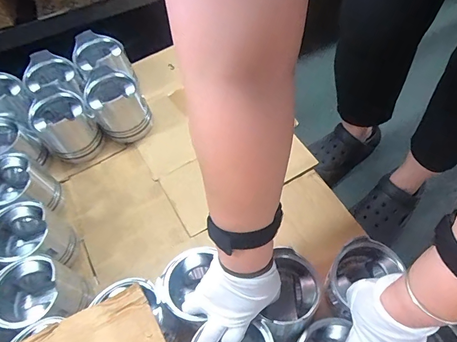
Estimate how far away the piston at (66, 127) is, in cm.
66.8
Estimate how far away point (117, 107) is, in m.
0.64
